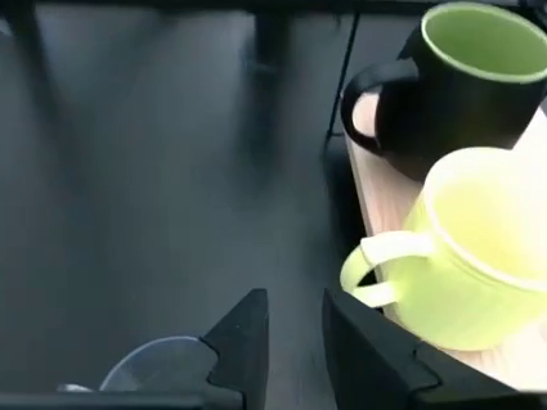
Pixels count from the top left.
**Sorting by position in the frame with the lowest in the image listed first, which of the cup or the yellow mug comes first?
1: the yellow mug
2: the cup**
1

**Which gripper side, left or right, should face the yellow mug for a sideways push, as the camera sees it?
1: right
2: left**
1

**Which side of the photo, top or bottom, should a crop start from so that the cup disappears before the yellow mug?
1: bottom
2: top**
2

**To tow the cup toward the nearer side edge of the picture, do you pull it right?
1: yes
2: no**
1

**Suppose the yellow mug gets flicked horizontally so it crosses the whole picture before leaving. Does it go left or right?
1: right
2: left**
2

